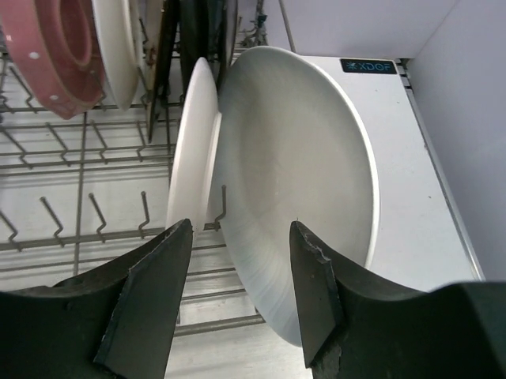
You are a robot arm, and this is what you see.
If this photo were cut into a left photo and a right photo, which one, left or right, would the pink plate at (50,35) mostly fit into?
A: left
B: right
A: left
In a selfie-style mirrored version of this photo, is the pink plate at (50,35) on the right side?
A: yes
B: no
A: yes
